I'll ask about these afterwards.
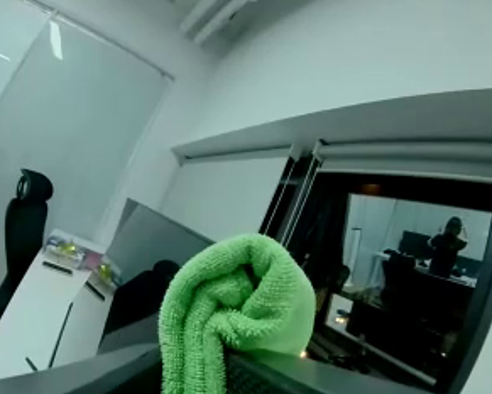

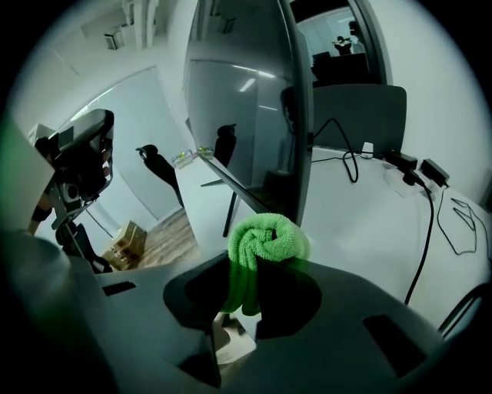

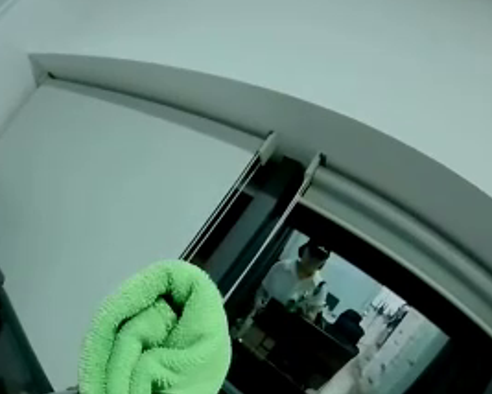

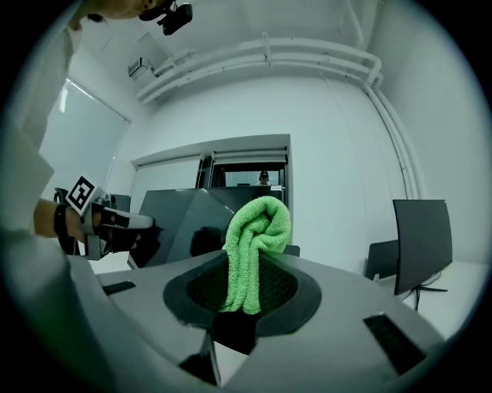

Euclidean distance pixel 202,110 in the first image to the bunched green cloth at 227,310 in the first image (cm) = 207.7
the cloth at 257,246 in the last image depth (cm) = 9.2
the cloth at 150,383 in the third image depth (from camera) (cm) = 7.4
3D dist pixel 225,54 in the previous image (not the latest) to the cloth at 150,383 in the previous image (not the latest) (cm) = 86.4
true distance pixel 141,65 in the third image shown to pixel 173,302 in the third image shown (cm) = 95.6
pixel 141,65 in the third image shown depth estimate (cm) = 86.5
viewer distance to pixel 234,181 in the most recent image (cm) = 114.0
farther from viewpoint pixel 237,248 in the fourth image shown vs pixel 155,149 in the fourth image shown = pixel 155,149 in the fourth image shown
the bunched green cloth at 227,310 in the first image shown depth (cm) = 9.0
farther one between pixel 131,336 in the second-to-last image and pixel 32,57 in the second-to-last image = pixel 32,57 in the second-to-last image
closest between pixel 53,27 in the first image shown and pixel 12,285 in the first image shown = pixel 12,285 in the first image shown
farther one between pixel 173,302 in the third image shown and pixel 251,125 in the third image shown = pixel 251,125 in the third image shown
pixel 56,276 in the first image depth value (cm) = 91.6
